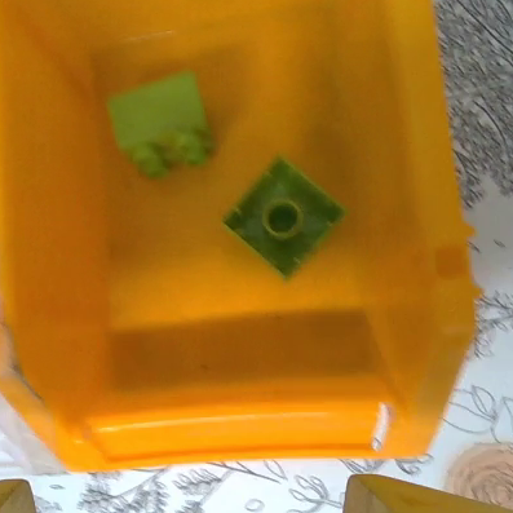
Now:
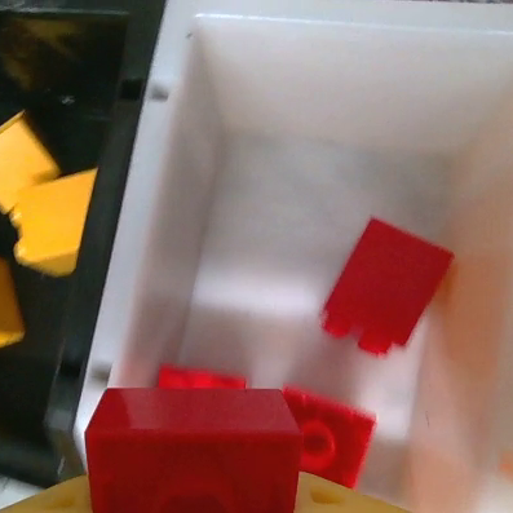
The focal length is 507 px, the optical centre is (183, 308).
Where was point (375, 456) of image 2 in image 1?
hidden
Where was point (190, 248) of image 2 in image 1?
out of view
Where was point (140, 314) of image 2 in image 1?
out of view
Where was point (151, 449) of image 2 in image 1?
moved
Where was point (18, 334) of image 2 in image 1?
out of view
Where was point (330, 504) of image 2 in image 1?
on the gripper
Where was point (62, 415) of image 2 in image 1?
out of view
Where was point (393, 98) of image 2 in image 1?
out of view
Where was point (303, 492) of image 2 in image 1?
on the gripper
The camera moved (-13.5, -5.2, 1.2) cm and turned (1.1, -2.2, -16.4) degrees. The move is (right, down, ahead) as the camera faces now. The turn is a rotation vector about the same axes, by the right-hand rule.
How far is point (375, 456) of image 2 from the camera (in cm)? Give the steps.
In image 1: hidden, so can't triangulate
Depth by eye ≈ 20.3 cm
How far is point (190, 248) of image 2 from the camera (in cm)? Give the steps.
In image 1: out of view, so can't triangulate
Depth by eye ≈ 20.5 cm
